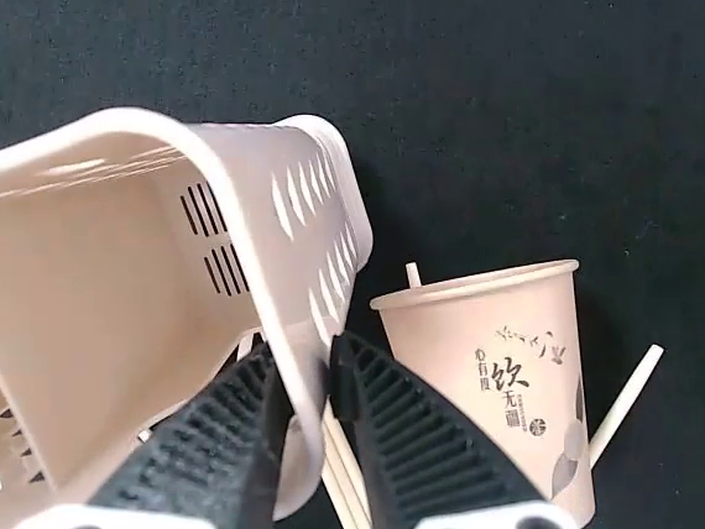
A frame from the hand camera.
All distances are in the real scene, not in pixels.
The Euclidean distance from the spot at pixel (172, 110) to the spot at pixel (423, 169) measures 118 mm.
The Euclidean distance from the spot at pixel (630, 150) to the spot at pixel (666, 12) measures 53 mm.
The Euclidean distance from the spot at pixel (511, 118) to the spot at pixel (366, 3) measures 78 mm.
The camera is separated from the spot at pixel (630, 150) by 213 mm.
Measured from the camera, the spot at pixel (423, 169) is 229 mm away.
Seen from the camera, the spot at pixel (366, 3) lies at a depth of 236 mm.
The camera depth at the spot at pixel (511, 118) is 222 mm.
